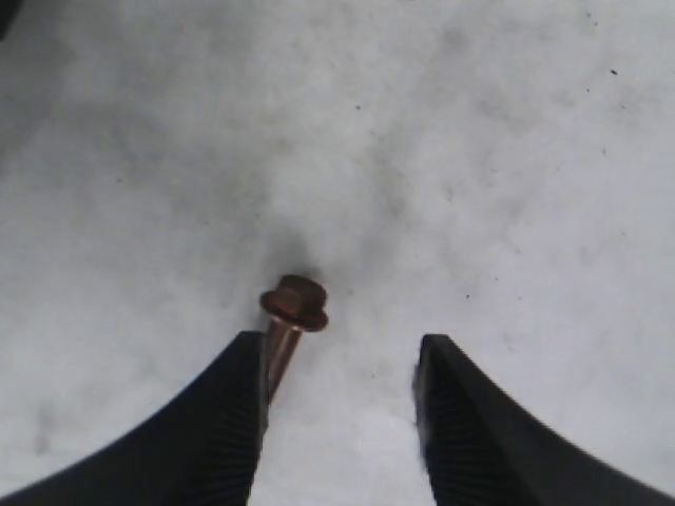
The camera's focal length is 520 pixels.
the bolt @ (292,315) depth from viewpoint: 141 millimeters.
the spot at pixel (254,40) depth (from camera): 133 millimeters.
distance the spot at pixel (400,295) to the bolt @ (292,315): 37 millimeters.
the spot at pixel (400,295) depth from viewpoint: 161 millimeters.
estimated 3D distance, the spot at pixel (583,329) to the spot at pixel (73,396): 161 millimeters.
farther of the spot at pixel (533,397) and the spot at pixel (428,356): The spot at pixel (533,397).
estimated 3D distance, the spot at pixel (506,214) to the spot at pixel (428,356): 72 millimeters.
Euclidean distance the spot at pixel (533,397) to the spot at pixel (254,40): 147 millimeters.
